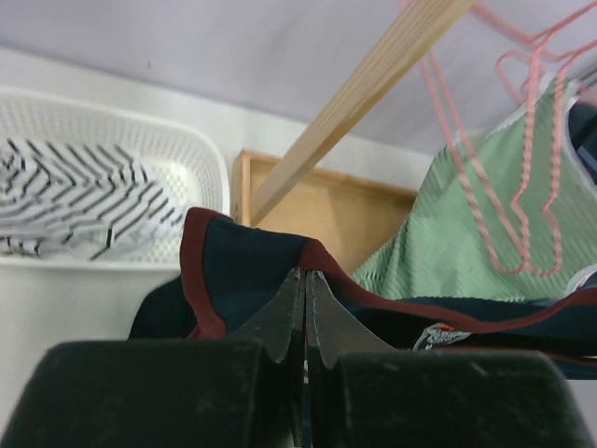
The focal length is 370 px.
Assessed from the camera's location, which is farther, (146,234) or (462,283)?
(462,283)

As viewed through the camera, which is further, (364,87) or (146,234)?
(146,234)

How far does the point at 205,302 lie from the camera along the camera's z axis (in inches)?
6.80

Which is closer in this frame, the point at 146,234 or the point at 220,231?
the point at 220,231

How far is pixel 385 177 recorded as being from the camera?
0.91 metres

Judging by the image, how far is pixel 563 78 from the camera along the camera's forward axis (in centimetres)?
50.0

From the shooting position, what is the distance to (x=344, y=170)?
0.84 meters

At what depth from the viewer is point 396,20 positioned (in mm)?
326

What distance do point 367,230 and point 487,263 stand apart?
243mm

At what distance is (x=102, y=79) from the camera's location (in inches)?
25.15

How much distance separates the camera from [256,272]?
0.17m

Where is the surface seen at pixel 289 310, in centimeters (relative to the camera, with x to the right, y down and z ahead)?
(-0.4, 2.2, 9.3)

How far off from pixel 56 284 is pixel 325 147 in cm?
40.1

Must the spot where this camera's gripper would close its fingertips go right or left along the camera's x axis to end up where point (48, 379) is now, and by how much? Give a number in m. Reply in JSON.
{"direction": "left", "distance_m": 0.024}

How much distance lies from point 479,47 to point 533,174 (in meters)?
0.30

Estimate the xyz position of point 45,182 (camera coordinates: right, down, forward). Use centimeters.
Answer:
(-35.9, -5.8, 50.1)

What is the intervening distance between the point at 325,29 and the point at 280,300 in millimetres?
639

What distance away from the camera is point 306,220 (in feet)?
2.38

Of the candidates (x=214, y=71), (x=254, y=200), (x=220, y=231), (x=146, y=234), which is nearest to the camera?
(x=220, y=231)

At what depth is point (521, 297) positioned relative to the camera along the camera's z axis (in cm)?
66.9

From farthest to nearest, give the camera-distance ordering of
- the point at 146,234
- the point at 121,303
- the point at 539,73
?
the point at 539,73 > the point at 146,234 > the point at 121,303

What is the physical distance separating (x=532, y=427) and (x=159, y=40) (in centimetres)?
71.5

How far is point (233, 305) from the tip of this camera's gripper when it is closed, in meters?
0.05

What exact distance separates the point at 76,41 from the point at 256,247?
629 mm

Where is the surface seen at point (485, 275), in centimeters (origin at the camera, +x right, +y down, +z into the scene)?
(34.1, 9.6, 67.9)

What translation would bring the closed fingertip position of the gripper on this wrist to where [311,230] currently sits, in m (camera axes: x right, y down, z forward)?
(0.014, -0.008, 0.573)

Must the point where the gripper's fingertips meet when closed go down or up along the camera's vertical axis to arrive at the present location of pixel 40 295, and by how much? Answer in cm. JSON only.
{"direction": "down", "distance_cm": 7.4}
